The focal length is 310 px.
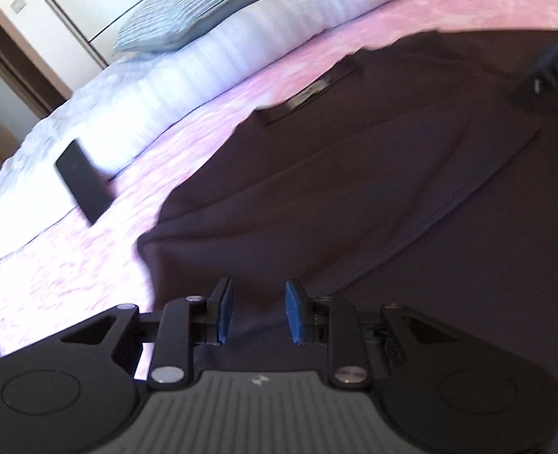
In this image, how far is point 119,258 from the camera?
15.01 inches

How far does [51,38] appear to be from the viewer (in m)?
1.229

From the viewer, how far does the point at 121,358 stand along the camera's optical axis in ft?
0.227

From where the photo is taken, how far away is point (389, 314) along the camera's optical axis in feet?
0.295

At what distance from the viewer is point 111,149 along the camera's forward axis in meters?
0.486

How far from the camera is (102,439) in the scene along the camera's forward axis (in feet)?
0.128

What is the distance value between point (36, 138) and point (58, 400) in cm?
99.5

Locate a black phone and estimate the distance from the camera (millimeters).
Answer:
[85,180], 479 millimeters

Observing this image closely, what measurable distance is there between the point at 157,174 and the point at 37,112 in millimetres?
2657

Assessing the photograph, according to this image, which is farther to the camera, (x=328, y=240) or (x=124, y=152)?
(x=124, y=152)

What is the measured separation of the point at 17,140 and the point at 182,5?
105.98 inches

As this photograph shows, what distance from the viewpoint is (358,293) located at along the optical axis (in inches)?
8.47

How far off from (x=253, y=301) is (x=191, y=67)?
400mm

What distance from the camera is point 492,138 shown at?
0.714 feet

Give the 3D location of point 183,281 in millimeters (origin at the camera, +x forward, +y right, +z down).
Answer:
(293, -92, 54)

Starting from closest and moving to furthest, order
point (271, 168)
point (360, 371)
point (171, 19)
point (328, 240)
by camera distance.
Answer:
point (360, 371), point (328, 240), point (271, 168), point (171, 19)

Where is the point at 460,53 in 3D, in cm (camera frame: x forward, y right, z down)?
(29.2, 22.5, -20.5)

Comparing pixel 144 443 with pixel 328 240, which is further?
pixel 328 240
